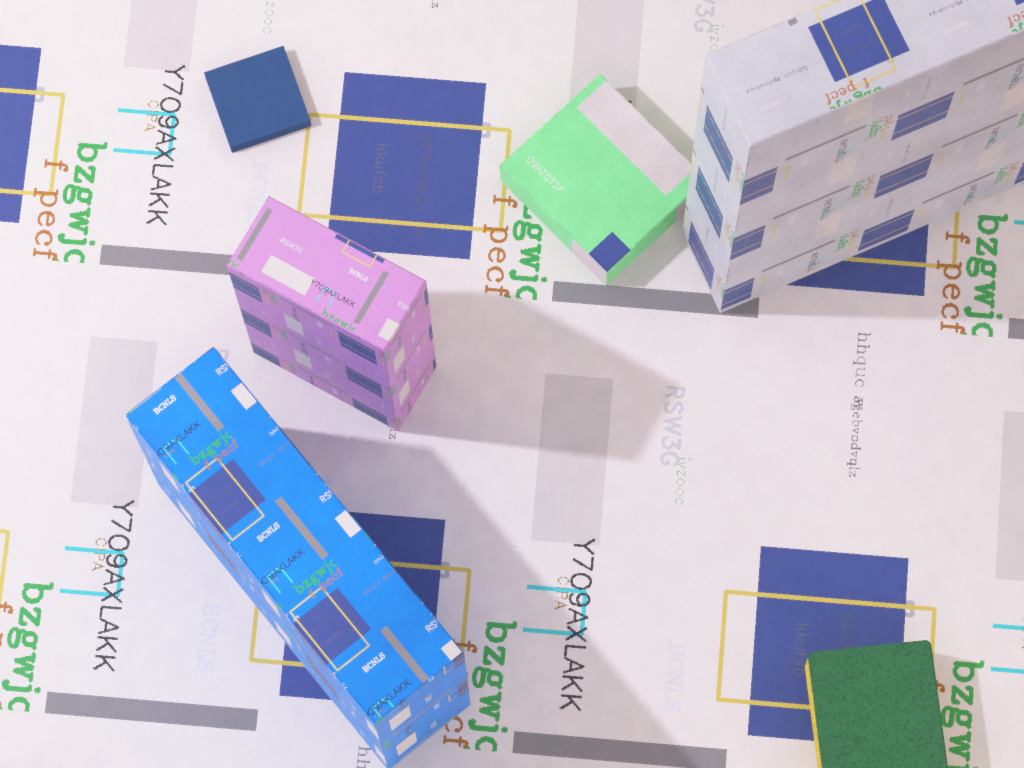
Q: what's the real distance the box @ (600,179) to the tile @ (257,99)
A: 0.20 meters
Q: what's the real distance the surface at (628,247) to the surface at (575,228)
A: 0.03 meters
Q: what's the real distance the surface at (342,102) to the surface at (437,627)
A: 0.37 meters
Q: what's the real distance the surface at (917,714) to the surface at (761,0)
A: 0.42 meters
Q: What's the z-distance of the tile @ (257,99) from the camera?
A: 1.94 meters
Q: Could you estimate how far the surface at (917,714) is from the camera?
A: 1.82 meters
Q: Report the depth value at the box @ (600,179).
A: 1.90 meters
